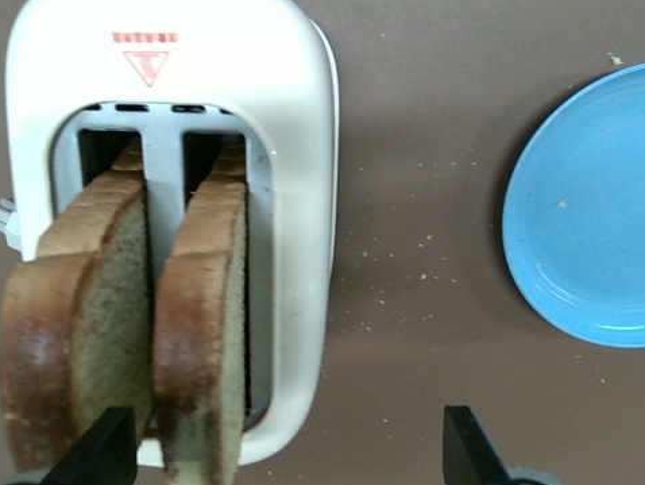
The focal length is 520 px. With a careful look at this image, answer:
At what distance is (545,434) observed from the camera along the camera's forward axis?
0.429 m

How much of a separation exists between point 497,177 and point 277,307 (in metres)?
0.214

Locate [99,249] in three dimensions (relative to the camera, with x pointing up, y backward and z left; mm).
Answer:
(-2, -167, 71)

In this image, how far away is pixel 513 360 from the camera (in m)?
0.408

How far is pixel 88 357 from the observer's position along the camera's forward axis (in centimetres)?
16.1

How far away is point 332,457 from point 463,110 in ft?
0.970

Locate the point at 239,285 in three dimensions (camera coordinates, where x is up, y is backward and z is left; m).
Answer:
(-0.015, -0.187, 0.029)

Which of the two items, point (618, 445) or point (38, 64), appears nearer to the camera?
point (38, 64)

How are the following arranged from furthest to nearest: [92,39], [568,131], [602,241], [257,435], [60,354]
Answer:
[602,241] > [568,131] > [257,435] > [92,39] > [60,354]

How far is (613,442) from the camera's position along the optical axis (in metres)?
0.430

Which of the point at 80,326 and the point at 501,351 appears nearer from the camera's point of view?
the point at 80,326

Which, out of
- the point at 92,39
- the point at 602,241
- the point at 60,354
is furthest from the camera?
the point at 602,241

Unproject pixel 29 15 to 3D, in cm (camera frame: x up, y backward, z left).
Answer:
(8.3, -18.7, 10.8)

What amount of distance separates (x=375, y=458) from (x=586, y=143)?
29.4 cm

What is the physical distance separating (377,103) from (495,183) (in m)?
0.100

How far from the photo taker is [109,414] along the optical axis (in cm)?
14.4

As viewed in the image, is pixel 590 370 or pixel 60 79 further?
pixel 590 370

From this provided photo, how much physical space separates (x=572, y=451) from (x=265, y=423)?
1.034 feet

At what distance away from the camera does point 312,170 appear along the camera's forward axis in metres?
0.206

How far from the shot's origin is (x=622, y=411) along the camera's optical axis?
421 mm

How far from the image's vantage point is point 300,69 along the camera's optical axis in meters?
0.193

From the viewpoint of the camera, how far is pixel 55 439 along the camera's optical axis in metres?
0.153

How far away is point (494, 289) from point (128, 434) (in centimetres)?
30.3
